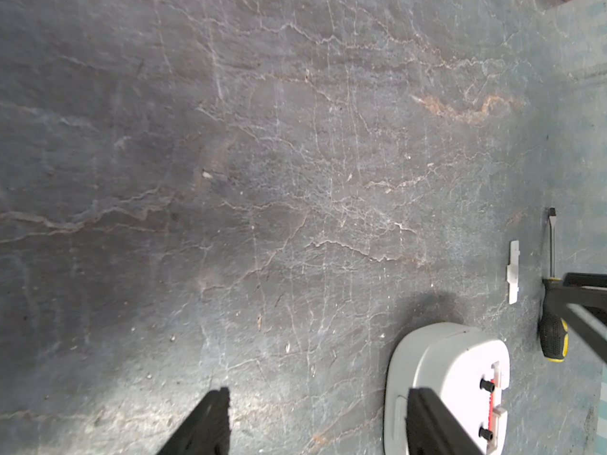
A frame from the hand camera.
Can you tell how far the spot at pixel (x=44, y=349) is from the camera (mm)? Approx. 105 millimetres
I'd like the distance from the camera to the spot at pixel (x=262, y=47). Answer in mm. Approx. 144 millimetres
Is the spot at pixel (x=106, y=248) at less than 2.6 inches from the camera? No
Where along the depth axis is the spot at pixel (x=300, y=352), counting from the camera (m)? Approx. 0.162 metres
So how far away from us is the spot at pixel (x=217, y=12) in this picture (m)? Approx. 0.132 metres
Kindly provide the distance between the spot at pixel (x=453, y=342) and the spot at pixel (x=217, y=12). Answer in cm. Approx. 20.6 centimetres
